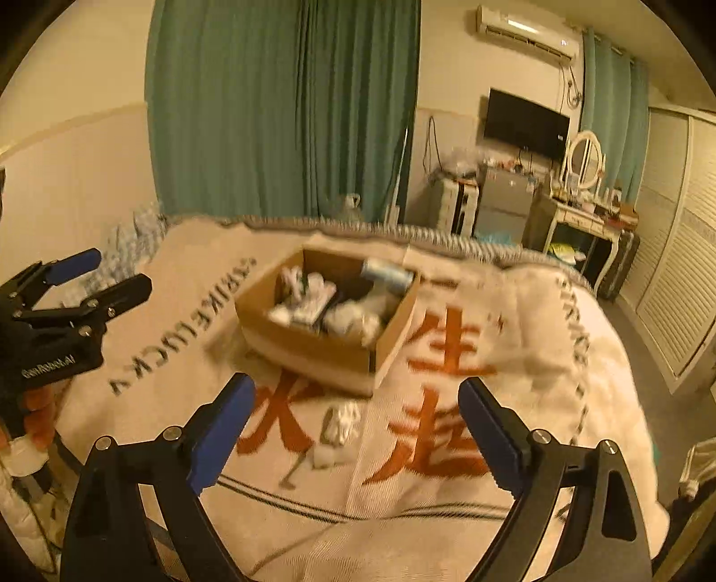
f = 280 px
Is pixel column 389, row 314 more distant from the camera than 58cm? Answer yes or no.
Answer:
No.
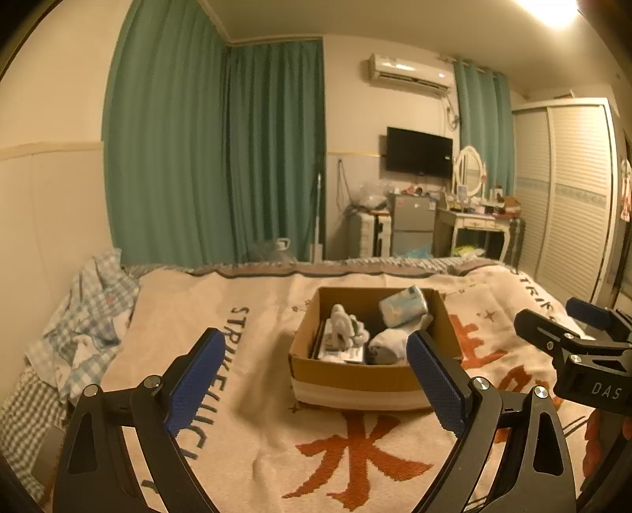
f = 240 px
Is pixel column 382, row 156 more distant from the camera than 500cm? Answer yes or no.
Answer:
No.
